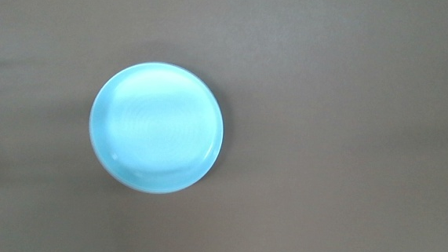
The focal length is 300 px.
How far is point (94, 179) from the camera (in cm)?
45.6
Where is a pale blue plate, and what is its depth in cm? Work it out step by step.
Location: (157, 118)
Edge pixels: (89, 127), (222, 127)
Apparent size = 222 - 89 = 133 px
Physical size ~ 18.8 cm
Depth = focal length * physical size / apparent size = 300 * 18.8 / 133 = 42.4 cm
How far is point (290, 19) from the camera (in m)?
0.41
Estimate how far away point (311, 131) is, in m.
0.45
